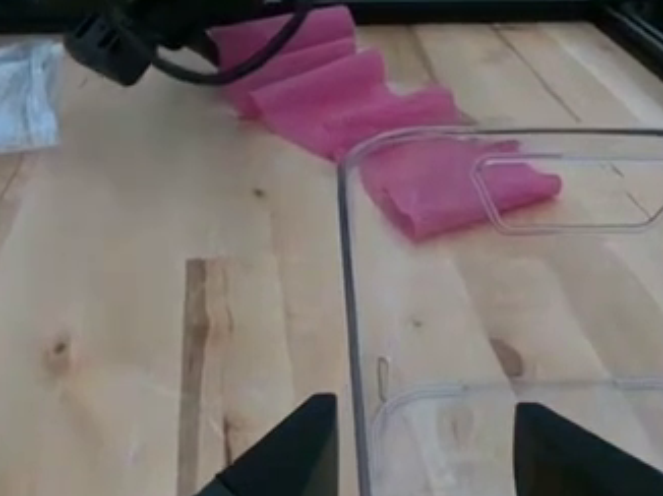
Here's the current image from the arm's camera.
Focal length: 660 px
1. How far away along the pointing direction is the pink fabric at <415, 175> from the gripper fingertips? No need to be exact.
Roughly 29 cm
